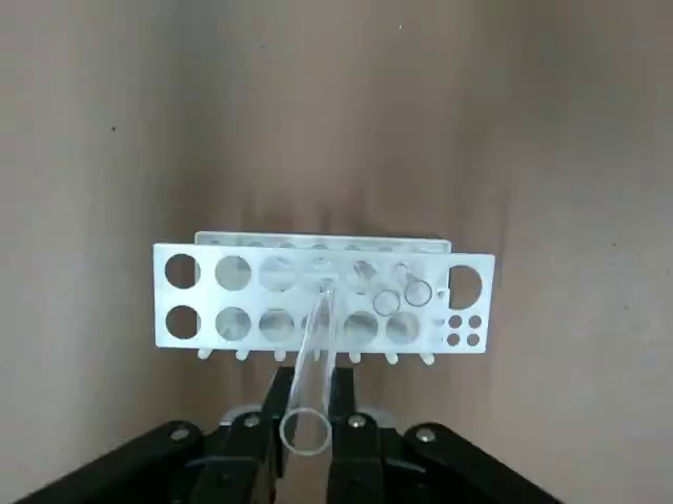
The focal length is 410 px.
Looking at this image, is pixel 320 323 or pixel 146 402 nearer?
pixel 320 323

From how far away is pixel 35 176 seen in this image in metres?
0.34

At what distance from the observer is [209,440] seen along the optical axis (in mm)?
110

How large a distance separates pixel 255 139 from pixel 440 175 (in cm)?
16.2

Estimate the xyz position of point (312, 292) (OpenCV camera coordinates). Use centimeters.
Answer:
(-1.7, 2.3, 26.6)

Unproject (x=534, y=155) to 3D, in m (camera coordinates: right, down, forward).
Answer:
(0.172, -0.090, 0.356)

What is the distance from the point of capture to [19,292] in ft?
1.16

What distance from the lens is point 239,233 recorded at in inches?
13.85

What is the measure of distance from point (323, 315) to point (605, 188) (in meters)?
0.30

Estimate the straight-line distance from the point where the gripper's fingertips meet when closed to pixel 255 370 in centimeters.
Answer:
23.4

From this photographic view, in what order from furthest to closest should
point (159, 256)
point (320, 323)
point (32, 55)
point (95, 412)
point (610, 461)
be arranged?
point (610, 461)
point (95, 412)
point (32, 55)
point (159, 256)
point (320, 323)

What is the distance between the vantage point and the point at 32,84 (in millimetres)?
329

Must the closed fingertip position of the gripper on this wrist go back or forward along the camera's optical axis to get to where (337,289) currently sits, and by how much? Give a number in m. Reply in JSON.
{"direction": "forward", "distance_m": 0.110}

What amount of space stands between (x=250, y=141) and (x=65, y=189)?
6.38 inches

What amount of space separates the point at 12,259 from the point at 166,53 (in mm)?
221

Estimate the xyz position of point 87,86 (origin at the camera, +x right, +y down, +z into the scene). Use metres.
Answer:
(-0.205, -0.140, 0.331)

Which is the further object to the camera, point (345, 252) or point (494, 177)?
point (494, 177)

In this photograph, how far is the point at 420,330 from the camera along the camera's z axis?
10.81 inches

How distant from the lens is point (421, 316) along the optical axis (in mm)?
273

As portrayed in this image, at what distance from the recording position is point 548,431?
1.304ft

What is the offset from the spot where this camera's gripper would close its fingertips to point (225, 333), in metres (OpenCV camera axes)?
(-0.066, -0.001, 0.114)

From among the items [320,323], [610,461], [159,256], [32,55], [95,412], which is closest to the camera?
[320,323]

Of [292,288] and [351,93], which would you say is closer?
[292,288]

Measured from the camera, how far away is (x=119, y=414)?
37.4 centimetres

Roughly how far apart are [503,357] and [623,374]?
0.402 ft

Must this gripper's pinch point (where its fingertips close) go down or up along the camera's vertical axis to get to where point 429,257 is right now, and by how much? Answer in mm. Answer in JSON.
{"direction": "up", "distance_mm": 51}

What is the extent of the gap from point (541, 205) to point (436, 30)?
0.17 metres
